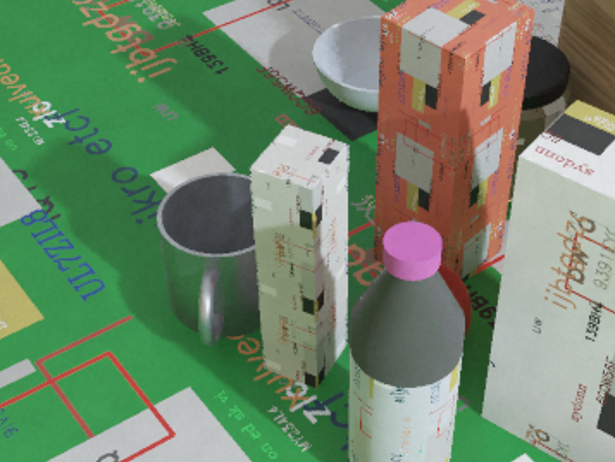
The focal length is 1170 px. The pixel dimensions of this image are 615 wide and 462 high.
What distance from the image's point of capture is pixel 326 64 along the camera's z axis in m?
1.011

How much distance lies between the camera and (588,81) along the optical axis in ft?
2.876

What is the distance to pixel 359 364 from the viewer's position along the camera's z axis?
637 millimetres

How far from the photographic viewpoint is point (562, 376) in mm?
683

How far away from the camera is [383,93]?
0.763m

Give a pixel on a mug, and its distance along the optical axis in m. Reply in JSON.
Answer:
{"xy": [214, 278], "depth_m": 0.761}

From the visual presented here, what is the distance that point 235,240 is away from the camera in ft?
2.829

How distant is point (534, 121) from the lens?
33.65 inches

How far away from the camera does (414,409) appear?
2.102 ft
